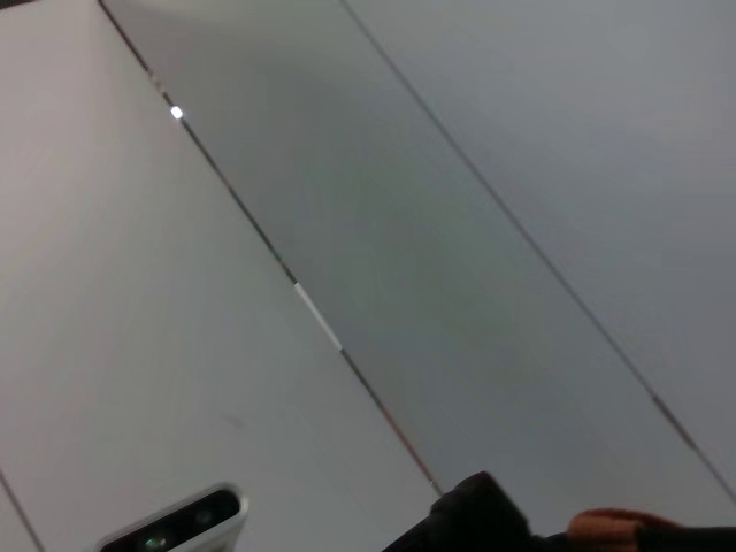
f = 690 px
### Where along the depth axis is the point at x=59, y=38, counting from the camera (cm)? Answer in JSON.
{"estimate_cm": 94.9}

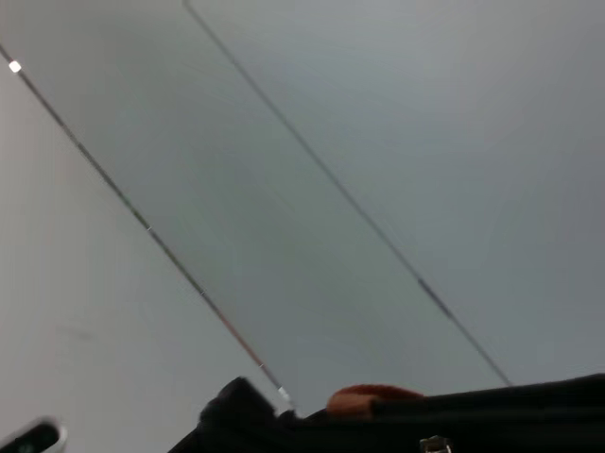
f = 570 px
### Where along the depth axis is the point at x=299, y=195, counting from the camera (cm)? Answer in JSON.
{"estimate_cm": 61.3}

